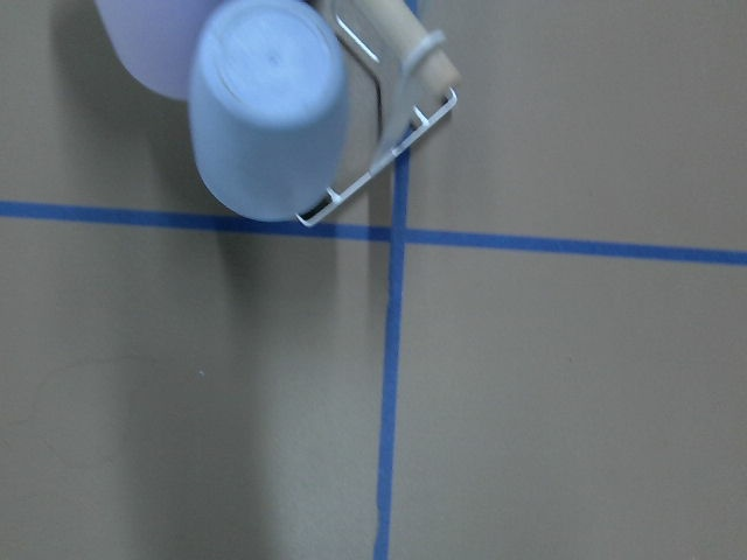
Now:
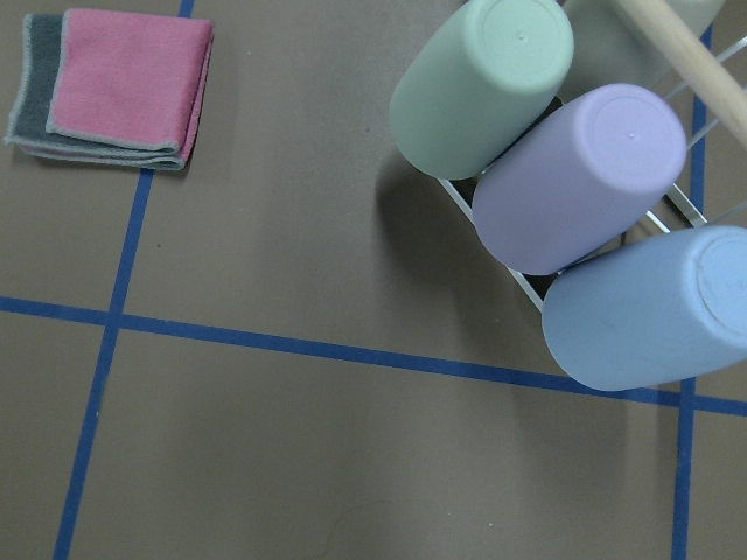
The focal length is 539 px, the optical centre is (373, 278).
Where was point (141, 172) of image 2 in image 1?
out of view
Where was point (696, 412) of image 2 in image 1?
[406, 245]
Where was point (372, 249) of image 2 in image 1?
[54, 95]
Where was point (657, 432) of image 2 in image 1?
[368, 266]
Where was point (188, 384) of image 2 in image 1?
out of view
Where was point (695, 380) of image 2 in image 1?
[405, 215]
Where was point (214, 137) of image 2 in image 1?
out of view
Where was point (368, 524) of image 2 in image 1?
[75, 382]
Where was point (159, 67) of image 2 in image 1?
out of view
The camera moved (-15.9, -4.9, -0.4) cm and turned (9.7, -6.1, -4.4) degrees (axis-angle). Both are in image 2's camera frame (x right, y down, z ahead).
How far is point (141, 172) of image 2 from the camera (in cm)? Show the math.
Match in image 1: out of view, so can't triangulate
Depth ≈ 39.7 cm
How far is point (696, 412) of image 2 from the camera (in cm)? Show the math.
Match in image 1: (406, 245)
Lens distortion: small
Without the rotation = (406, 245) rotated by (-9.7, 6.1, 4.4) degrees = (464, 342)
Shift in x = 464 - 696 = -232 px
Pixels from centre = 464 - 373 = 91 px
Depth = (focal length × move right - pixels from centre × move ahead) / shift = (539 × (-15.9) - 91 × (-0.4)) / (-232) = (-8570.1 - (-36.4)) / (-232) = -8533.7 / (-232) = 36.8 cm
